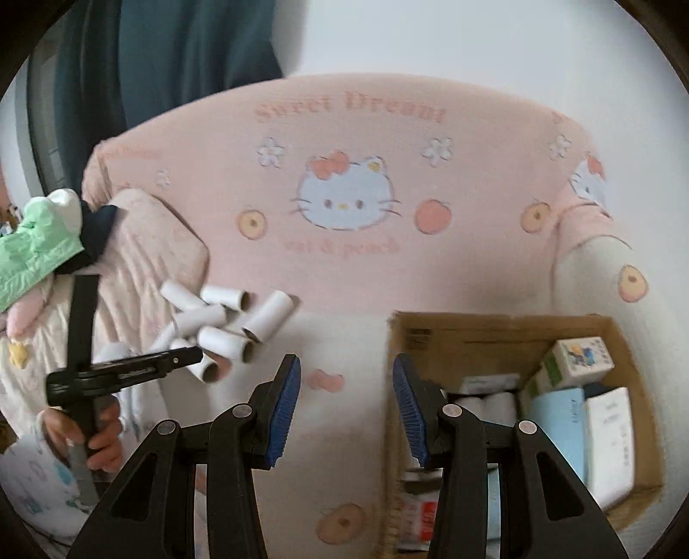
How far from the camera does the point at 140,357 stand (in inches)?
8.36

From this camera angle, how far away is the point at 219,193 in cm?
47.4

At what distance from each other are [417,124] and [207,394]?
58.1 centimetres

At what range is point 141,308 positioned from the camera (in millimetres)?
420

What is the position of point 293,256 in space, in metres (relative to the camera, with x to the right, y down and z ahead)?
(-0.098, -0.065, 0.521)

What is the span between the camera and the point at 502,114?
12.12 inches

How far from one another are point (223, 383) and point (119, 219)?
42.5 centimetres

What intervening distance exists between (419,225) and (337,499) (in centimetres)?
46.6

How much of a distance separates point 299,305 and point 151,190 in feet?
1.51

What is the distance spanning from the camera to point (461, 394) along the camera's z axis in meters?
0.27

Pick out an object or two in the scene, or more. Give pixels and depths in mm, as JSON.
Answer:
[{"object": "box", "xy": [508, 340], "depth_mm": 220}, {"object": "white tubes", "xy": [215, 327], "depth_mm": 473}]

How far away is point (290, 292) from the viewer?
0.55 metres

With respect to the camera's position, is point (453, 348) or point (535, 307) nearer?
point (453, 348)

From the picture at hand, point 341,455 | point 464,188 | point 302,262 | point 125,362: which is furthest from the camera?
point 302,262

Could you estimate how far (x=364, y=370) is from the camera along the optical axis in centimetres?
43.1

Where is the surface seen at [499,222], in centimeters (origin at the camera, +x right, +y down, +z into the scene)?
(27.3, -11.6, 38.9)

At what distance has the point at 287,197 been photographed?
466 millimetres
